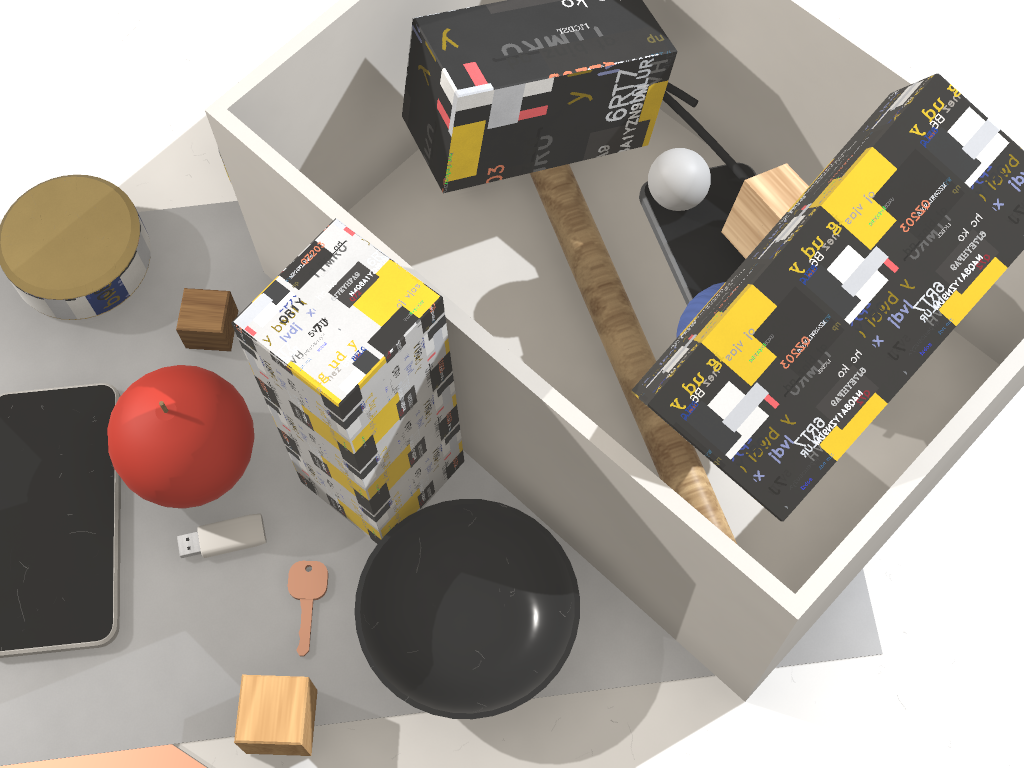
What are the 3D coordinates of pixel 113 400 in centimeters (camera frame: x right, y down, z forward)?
(-23.1, 1.0, 83.0)

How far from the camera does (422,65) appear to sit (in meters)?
0.769

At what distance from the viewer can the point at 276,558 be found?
2.619ft

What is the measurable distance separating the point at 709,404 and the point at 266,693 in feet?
0.929

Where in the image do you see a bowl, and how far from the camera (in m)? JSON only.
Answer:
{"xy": [467, 609], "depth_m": 0.780}

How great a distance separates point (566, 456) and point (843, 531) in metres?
0.200

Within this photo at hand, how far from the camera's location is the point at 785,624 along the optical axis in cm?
62.3

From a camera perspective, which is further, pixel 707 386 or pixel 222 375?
pixel 222 375

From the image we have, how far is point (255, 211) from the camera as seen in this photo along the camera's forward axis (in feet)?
2.575

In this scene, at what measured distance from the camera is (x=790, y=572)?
0.787 metres

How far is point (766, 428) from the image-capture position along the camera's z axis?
2.030 ft

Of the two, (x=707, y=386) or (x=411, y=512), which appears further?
(x=411, y=512)

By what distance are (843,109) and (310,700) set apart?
0.423m

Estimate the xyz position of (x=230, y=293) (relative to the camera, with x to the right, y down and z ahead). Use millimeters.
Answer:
(-165, -53, 839)

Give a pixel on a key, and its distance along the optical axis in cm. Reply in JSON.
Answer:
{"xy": [307, 593], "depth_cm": 78.6}

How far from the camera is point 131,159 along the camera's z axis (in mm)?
908

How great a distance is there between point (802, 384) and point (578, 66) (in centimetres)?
23.8

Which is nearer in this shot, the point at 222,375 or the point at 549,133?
the point at 549,133

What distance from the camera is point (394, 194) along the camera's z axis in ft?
2.920
